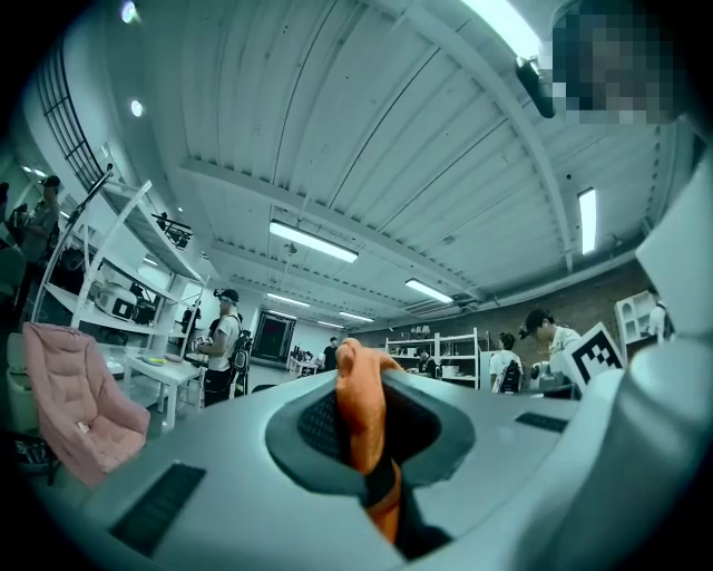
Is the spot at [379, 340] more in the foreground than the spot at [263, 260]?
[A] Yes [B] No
[B] No
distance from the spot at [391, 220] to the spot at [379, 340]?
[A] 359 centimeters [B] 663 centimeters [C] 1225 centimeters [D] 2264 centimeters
[A] 359 centimeters
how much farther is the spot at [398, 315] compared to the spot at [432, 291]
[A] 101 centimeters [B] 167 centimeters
[B] 167 centimeters
